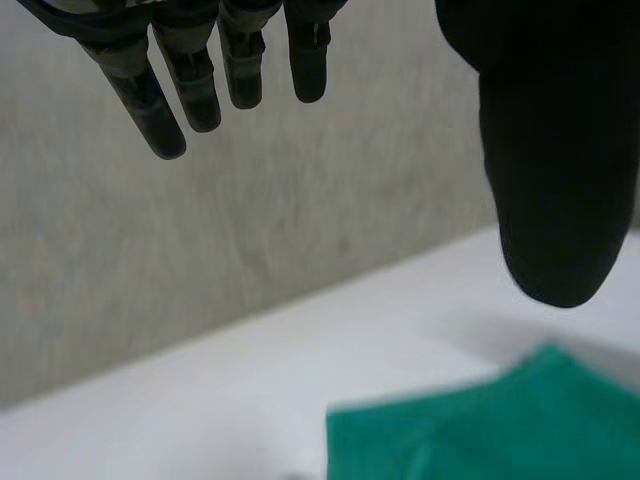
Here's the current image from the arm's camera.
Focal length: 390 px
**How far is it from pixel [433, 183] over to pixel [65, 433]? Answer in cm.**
77.4 cm

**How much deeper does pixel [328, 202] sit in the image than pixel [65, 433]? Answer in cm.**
28.9 cm

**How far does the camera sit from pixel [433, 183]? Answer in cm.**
86.5 cm

